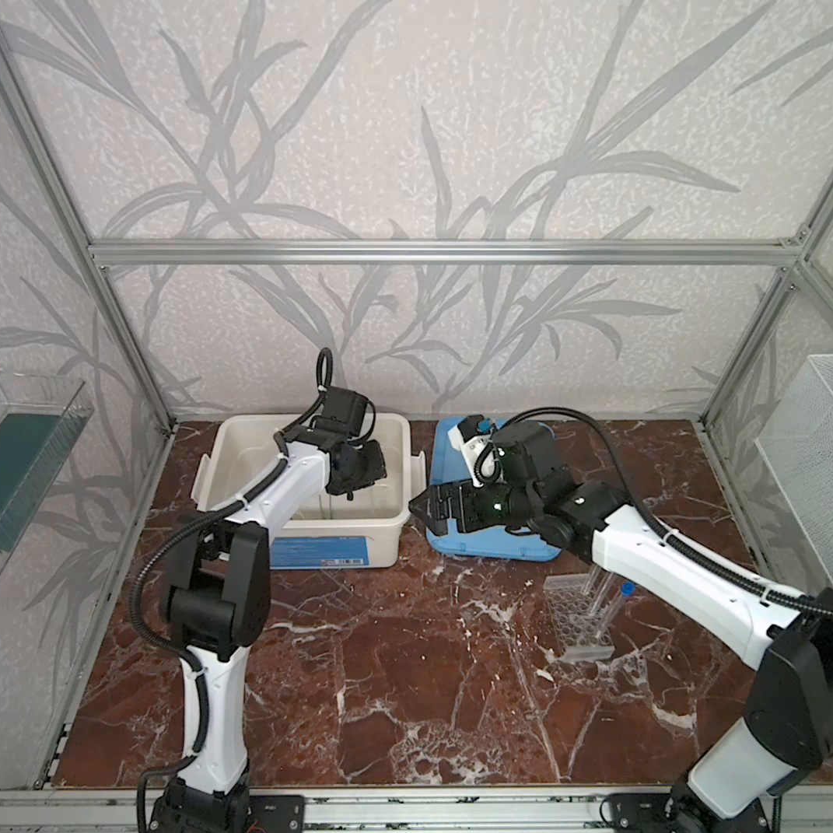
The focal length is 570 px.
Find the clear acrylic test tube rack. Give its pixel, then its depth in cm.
(569, 599), 94.0 cm
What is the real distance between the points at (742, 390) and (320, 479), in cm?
93.6
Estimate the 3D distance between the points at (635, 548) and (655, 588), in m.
0.043
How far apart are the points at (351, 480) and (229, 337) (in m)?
0.452
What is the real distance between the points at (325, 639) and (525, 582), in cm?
35.1
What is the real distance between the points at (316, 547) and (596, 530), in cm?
50.2
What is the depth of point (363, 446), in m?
0.917
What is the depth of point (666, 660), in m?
0.902
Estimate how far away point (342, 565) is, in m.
0.992
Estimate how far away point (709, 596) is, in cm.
49.3
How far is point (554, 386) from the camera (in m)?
1.229
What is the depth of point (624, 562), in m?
0.565
